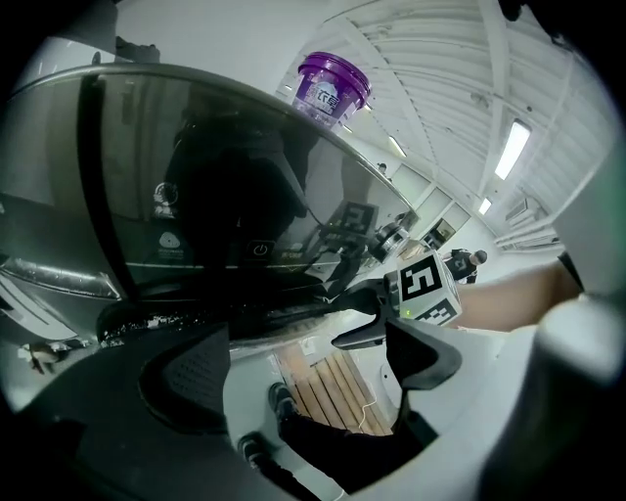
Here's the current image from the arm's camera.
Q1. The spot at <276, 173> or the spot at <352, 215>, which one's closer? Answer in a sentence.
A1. The spot at <352, 215> and the spot at <276, 173> differ in depth, and the closer of them is the spot at <276, 173>.

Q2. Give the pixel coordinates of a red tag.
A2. The camera can't see the red tag from here.

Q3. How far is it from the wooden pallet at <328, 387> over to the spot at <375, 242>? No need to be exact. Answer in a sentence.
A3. A string stretched from the wooden pallet at <328, 387> to the spot at <375, 242> would measure 42 inches.

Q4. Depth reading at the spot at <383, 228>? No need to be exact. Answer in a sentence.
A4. In camera coordinates, the spot at <383, 228> has a depth of 7 inches.

